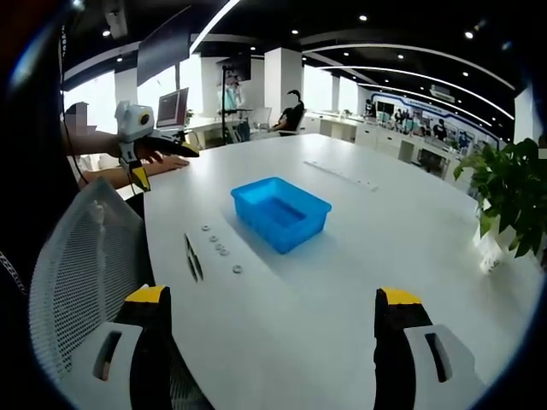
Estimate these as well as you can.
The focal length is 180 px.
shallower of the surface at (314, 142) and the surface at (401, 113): The surface at (314, 142)
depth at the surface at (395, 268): 9.7 in
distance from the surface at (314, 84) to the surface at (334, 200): 212.5 in
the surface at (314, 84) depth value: 170.0 in
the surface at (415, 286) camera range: 8.2 in
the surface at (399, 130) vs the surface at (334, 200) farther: The surface at (399, 130)
